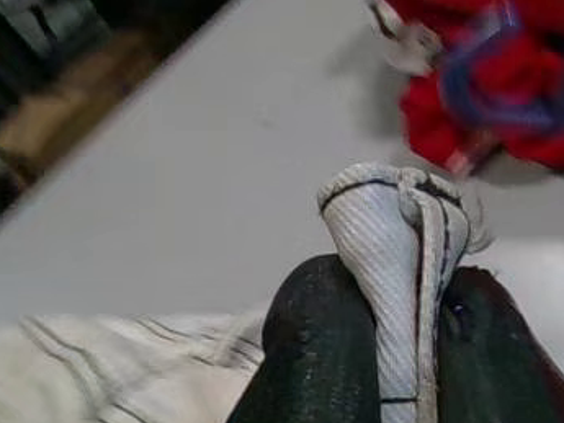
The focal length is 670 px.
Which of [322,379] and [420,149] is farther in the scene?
[420,149]

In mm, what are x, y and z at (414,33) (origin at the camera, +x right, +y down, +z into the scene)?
(81, -108, 403)

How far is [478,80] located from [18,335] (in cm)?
26.9

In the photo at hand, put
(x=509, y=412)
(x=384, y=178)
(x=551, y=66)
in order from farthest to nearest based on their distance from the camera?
(x=551, y=66) → (x=384, y=178) → (x=509, y=412)

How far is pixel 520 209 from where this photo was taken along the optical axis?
0.336m

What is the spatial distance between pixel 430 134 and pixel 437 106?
19 mm

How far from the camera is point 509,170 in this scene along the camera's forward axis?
1.182 feet

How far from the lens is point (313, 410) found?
6.0 cm

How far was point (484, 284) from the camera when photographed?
7.6 cm

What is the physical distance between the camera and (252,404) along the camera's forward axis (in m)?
0.065

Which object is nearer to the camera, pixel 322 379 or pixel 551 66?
pixel 322 379

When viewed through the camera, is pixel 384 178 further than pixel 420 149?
No

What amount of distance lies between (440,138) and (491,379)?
0.331 meters

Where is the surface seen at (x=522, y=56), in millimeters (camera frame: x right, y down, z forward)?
(119, -77, 324)

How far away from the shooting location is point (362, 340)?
6.8cm

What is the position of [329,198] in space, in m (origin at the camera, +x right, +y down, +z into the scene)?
(0.007, -0.002, 0.092)

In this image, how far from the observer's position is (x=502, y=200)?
0.348 m

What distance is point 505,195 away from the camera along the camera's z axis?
13.71 inches

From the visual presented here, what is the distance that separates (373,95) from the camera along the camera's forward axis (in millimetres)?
495

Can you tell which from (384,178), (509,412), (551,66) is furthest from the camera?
(551,66)

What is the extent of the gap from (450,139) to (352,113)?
129 millimetres
